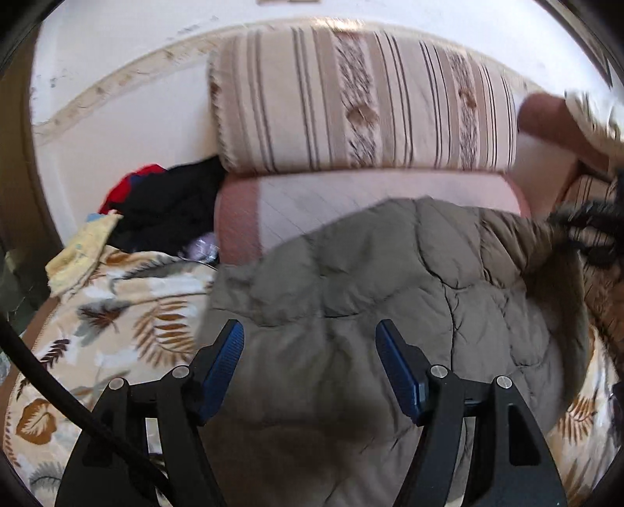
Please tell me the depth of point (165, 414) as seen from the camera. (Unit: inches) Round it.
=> About 2 inches
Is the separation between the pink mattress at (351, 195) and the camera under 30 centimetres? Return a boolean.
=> False
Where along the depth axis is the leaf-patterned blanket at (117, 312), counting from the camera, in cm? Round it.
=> About 35 centimetres
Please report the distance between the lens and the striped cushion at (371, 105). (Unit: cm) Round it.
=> About 37 centimetres
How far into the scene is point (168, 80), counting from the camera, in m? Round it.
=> About 0.44 metres
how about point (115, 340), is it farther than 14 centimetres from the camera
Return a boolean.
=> True
